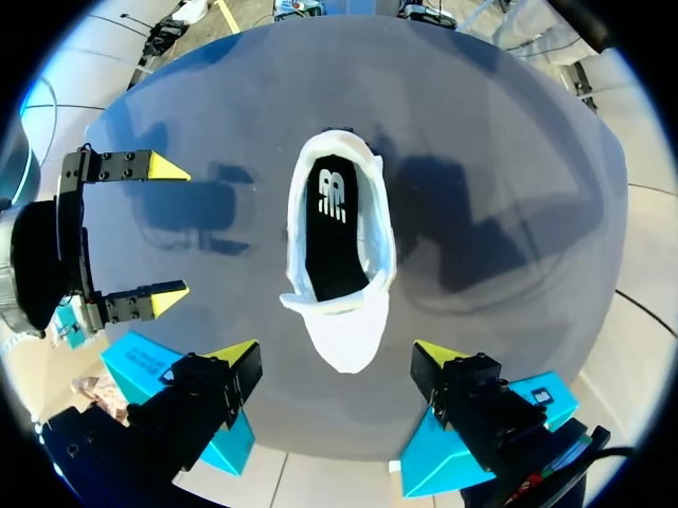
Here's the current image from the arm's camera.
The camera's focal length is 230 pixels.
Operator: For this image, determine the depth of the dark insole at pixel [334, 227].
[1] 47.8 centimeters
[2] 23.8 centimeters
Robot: [2]
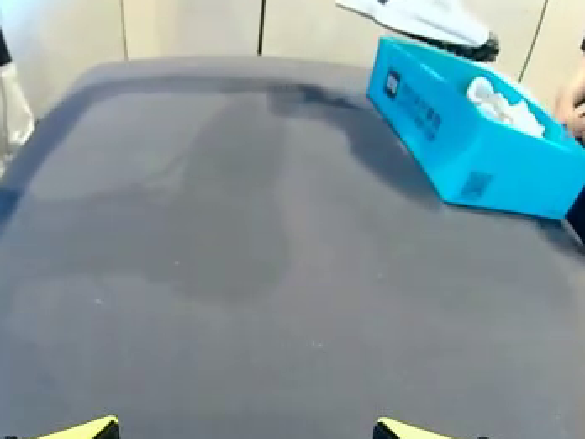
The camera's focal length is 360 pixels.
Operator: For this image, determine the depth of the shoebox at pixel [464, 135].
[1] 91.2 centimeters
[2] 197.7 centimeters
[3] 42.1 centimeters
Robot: [3]
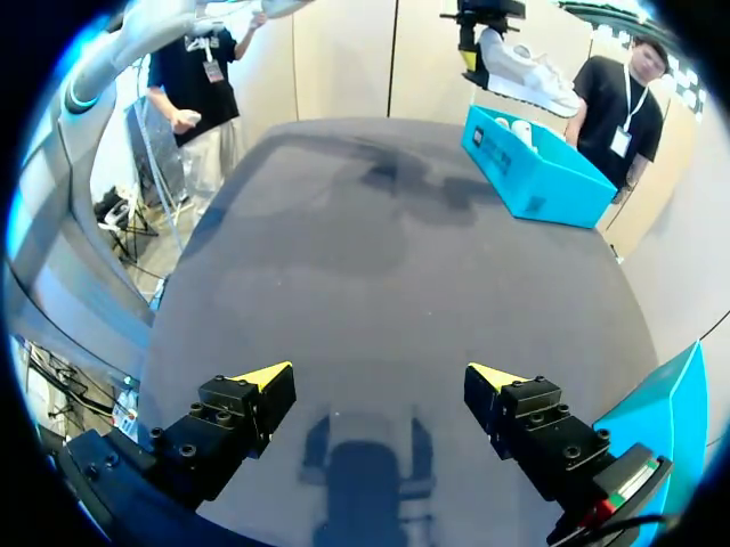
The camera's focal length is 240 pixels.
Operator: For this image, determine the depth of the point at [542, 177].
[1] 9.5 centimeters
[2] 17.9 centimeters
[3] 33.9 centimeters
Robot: [3]
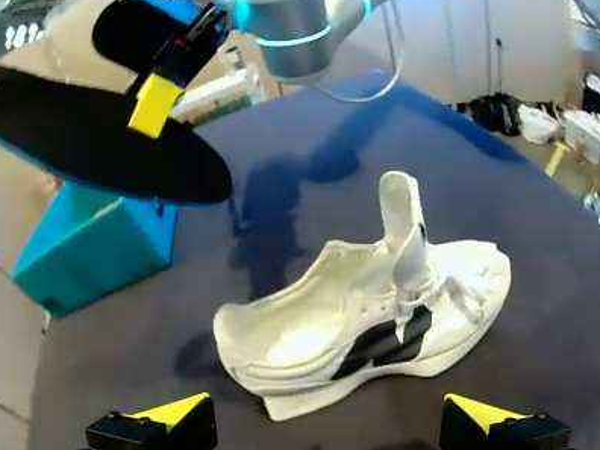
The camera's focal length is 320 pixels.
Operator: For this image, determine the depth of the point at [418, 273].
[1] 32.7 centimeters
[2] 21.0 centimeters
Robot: [2]
